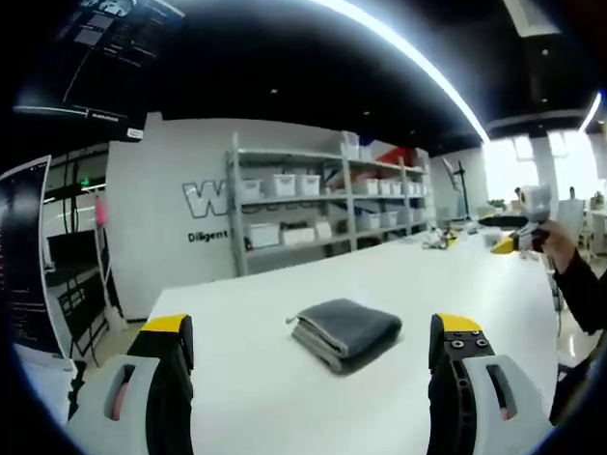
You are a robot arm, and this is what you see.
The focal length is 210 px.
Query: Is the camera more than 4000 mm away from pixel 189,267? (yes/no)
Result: No
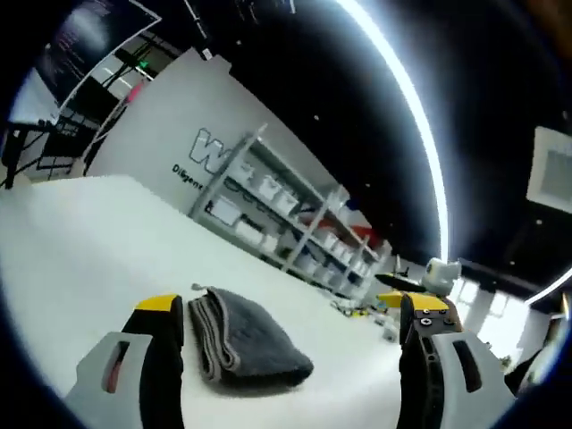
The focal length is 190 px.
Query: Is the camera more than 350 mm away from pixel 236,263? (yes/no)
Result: Yes
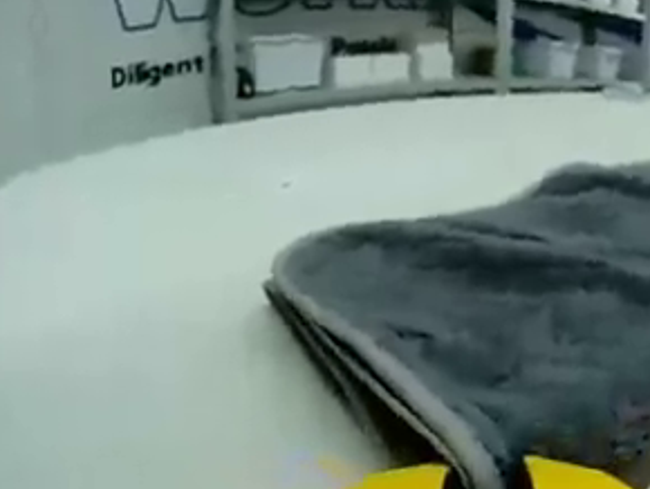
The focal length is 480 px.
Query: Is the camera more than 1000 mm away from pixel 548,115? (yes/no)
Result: No
